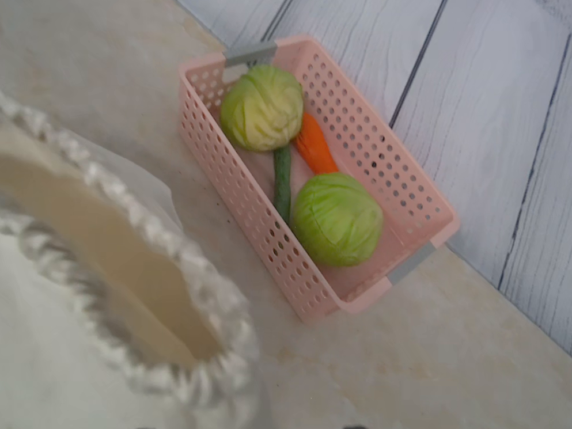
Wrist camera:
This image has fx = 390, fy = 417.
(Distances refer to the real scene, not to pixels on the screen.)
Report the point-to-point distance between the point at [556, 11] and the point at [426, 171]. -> approx. 7.5in
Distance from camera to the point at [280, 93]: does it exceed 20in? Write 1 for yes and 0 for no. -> 0
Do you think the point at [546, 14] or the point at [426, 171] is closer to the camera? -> the point at [546, 14]
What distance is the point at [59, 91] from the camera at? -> approx. 15.9in
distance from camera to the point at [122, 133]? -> approx. 16.2in
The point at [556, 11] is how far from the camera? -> approx. 16.0in
